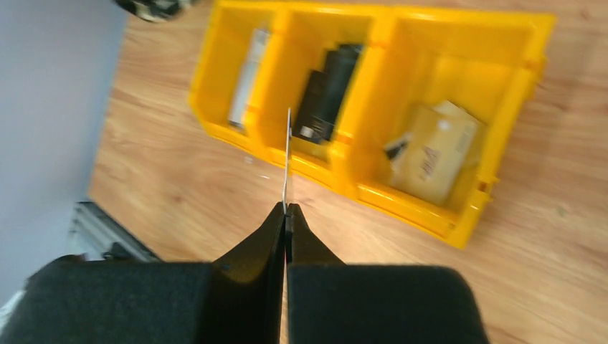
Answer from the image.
Query: What's the range from the camera to the spot at pixel (46, 22), in meters?
Result: 0.612
Query: Say how far the spot at pixel (522, 95) is from the spot at pixel (462, 206). Give it in meters.
Result: 0.115
Query: Is it the spot at pixel (522, 95) or the spot at pixel (539, 211) that's farther from the camera?
Result: spot at pixel (539, 211)
Query: Which of the spot at pixel (181, 87) and the spot at pixel (462, 206) is at the greater distance from the camera?
Result: spot at pixel (181, 87)
